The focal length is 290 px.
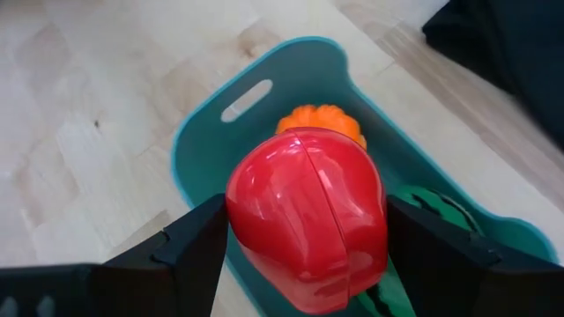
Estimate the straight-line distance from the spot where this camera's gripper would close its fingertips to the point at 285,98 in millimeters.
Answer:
83

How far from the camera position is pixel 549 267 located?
56 mm

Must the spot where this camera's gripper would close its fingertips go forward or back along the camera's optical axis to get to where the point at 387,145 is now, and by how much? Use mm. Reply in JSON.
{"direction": "forward", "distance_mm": 54}

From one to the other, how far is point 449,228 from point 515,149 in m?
0.135

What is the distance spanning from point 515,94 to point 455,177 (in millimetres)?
63

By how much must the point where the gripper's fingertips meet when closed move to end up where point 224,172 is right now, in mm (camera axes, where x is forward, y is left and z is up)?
(64, 47, 12)

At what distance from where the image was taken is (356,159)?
0.095 metres

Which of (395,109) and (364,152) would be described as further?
(395,109)

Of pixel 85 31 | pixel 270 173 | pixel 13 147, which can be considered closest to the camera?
pixel 270 173

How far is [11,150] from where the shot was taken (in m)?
0.234

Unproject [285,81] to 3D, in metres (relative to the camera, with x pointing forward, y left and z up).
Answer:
(0.160, 0.000, 0.045)

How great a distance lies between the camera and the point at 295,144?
9.4 cm

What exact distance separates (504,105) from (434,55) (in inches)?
2.14

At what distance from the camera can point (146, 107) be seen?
0.731 feet

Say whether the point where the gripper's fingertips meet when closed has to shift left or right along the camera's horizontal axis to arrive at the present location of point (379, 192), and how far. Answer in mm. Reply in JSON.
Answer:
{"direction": "right", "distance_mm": 21}

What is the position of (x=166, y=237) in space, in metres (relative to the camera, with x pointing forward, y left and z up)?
(0.073, 0.030, -0.019)

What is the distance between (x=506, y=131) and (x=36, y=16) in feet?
1.330

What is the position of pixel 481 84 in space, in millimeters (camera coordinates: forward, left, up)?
(184, -128, 50)

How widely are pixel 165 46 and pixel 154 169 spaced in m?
0.106

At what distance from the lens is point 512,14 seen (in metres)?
0.160

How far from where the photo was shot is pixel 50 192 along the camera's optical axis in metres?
0.217

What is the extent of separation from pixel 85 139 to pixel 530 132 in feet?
1.022

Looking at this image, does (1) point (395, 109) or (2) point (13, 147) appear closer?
(1) point (395, 109)

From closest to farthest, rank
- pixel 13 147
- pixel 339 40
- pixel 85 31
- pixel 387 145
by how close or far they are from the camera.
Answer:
1. pixel 387 145
2. pixel 339 40
3. pixel 13 147
4. pixel 85 31

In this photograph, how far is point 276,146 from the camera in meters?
0.095

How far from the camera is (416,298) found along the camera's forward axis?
0.084 m

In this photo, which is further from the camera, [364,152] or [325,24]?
[325,24]
